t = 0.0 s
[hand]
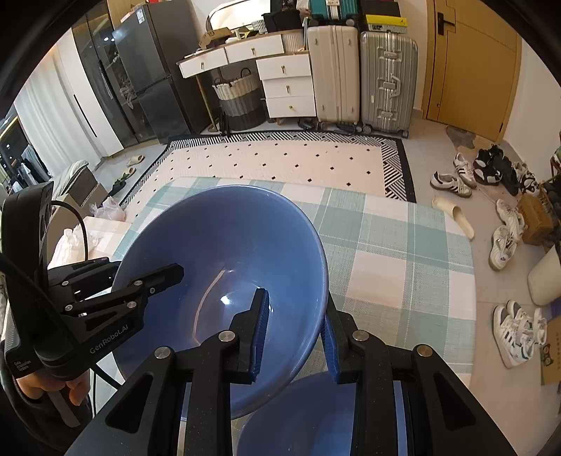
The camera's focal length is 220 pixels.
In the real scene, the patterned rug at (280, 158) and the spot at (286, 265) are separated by 129.3 centimeters, point to point.
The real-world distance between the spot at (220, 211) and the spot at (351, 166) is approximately 117.4 centimeters.
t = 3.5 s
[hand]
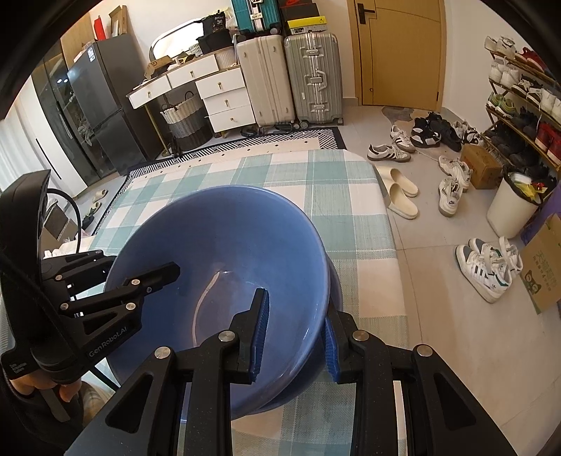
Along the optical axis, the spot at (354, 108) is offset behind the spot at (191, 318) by 158.3 centimeters.
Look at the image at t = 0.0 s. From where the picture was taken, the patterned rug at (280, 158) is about 133.1 centimeters away.
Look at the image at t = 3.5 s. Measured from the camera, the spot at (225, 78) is 121.6 centimeters away.
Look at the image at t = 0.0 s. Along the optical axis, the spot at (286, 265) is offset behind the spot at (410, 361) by 10.4 centimeters.
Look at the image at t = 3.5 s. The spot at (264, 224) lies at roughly 17.2 centimeters from the camera.
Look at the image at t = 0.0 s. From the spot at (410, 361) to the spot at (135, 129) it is 306.5 centimeters.
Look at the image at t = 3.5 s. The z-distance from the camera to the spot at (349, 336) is 8.1 centimeters.
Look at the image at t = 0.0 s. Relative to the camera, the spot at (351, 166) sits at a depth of 118.6 centimeters.
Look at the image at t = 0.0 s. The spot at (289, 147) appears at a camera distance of 139.0 centimeters.
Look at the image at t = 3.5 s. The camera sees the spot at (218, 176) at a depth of 46.6 centimeters.
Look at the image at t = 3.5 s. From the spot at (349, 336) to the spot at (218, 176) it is 47.0 centimeters.
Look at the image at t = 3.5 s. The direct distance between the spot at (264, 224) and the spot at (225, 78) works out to 166.5 centimeters.
